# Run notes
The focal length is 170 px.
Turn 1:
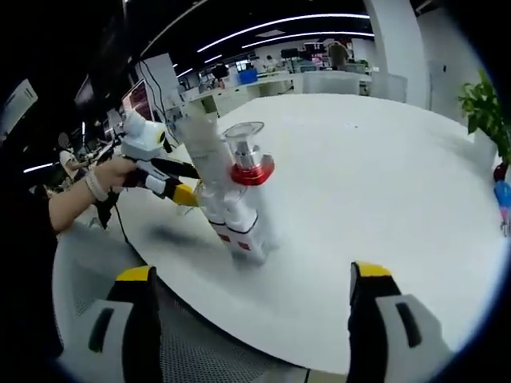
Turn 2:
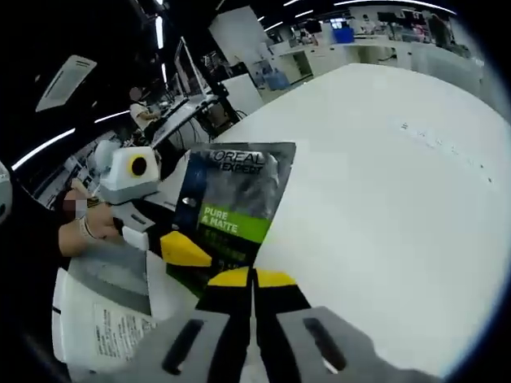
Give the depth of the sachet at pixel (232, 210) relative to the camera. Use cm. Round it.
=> 14 cm
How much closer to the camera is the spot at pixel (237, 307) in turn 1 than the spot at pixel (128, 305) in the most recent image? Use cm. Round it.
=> 4 cm
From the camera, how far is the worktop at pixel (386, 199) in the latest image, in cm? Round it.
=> 17 cm
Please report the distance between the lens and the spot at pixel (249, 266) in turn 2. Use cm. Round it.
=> 12 cm
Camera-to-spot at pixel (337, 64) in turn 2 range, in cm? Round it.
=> 170 cm
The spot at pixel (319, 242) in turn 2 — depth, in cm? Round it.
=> 19 cm
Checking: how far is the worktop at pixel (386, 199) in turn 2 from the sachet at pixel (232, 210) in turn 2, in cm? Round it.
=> 19 cm
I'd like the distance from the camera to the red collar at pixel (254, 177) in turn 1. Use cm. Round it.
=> 15 cm
